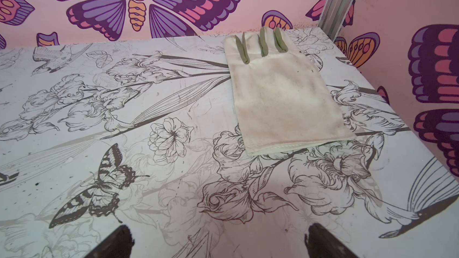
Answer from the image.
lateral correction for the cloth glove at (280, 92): Right 3.3 inches
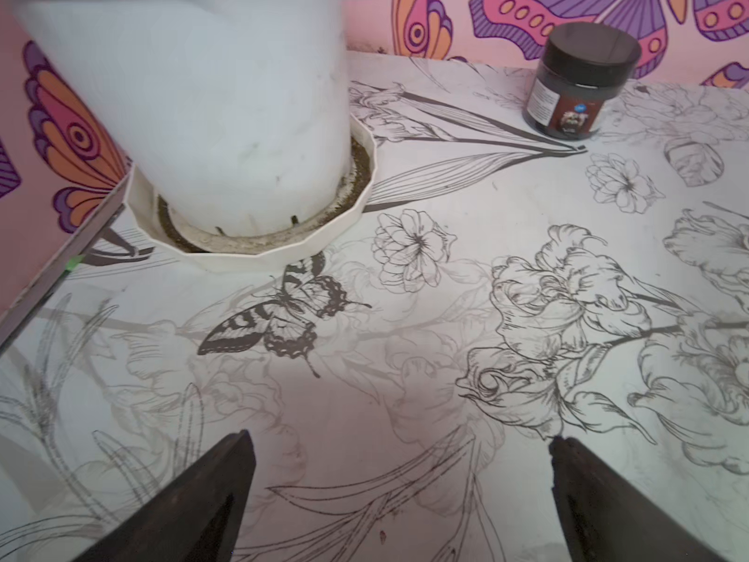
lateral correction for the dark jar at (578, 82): Right 5.3 inches
